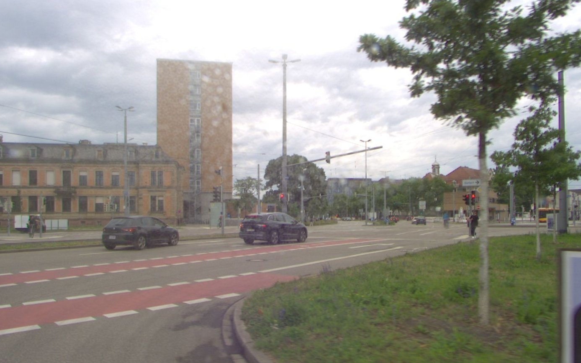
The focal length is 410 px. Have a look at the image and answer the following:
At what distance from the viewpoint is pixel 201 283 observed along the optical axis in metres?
9.02

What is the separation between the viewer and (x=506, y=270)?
36.5ft

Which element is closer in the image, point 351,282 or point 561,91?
point 561,91

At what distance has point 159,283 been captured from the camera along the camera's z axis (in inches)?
354

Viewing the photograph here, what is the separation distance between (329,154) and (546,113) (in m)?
18.6

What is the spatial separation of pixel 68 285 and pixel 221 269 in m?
3.99

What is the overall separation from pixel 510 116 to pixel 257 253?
1225cm

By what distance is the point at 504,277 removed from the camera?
10.0m

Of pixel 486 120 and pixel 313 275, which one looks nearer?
pixel 486 120

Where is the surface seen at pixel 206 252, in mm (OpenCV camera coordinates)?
(-3385, 2765, 16237)

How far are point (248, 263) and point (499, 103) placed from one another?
8.81 m

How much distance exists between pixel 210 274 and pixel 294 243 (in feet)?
39.5

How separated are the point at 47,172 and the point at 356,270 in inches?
2780

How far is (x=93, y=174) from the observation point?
68383mm

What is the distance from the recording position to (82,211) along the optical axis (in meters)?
67.3

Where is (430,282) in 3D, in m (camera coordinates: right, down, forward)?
(2.96, 2.07, 8.80)

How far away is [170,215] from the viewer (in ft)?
228

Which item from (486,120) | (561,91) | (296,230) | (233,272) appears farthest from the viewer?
(296,230)

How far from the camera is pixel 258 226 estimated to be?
20248 millimetres

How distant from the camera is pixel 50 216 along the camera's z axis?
66300 millimetres

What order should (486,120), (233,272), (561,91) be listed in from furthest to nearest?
1. (233,272)
2. (561,91)
3. (486,120)

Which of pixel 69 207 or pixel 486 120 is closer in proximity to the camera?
pixel 486 120

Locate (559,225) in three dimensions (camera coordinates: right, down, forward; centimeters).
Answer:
(1744, 281, 2763)
